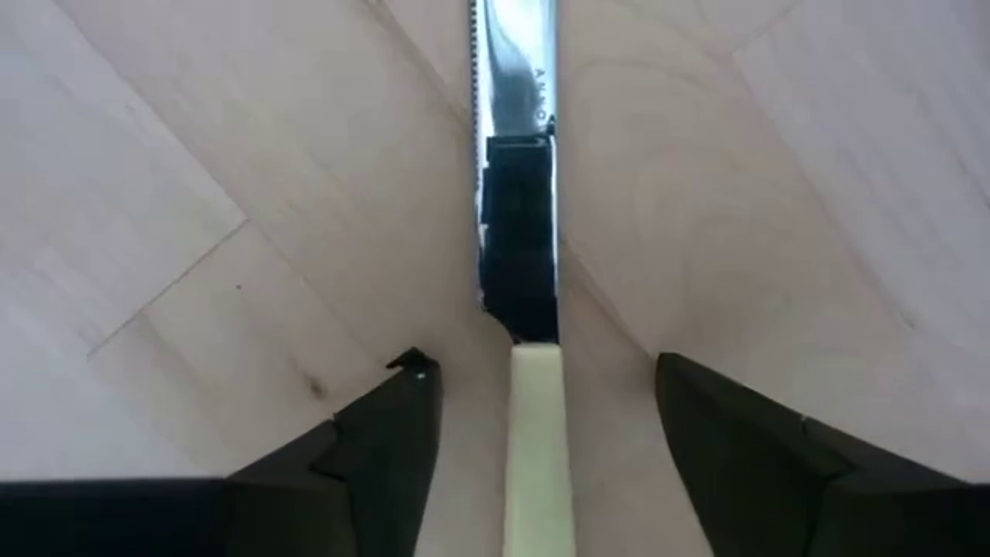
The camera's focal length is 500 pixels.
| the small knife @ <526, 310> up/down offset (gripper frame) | 1.6 centimeters up |
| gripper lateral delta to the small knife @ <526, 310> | 0.5 centimeters left |
